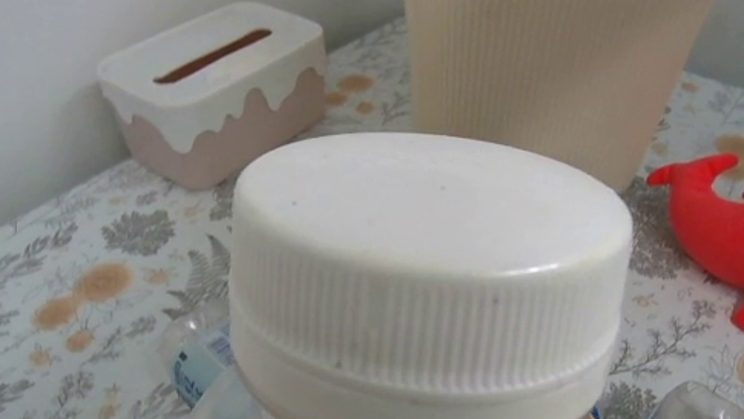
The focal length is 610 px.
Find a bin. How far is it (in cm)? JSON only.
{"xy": [560, 37], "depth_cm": 38.4}
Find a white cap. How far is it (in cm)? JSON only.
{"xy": [430, 275], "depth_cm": 4.9}
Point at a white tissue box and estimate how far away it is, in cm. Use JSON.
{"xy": [215, 91], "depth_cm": 49.5}
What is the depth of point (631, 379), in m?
0.40
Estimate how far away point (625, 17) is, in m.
0.37
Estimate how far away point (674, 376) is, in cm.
40.2
